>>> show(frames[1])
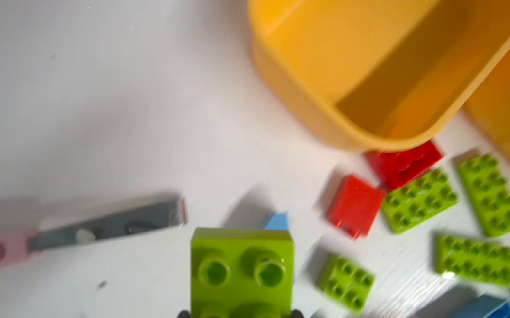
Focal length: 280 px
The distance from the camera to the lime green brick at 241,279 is 3.2 in.
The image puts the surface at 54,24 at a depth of 9.5 in.
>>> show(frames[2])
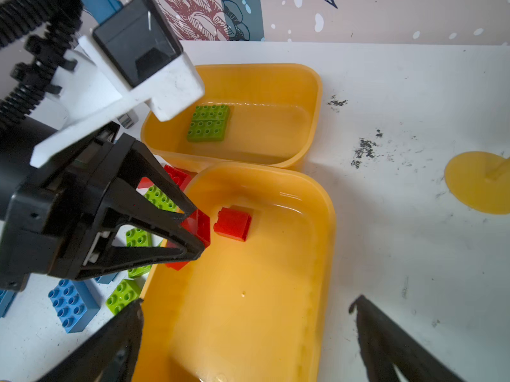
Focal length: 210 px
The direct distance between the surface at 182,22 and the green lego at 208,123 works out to 12.5 in.
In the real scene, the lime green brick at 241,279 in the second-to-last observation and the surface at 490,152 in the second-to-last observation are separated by 11.4 in, point to point.
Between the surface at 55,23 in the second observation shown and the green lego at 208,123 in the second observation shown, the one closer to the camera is the surface at 55,23 in the second observation shown.
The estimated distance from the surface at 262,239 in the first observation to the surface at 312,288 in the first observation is 6.6 in.
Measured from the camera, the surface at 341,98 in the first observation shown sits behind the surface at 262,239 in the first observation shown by 6.9 in.
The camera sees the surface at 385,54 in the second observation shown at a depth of 14.3 in.
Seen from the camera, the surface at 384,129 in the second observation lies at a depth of 12.0 in.
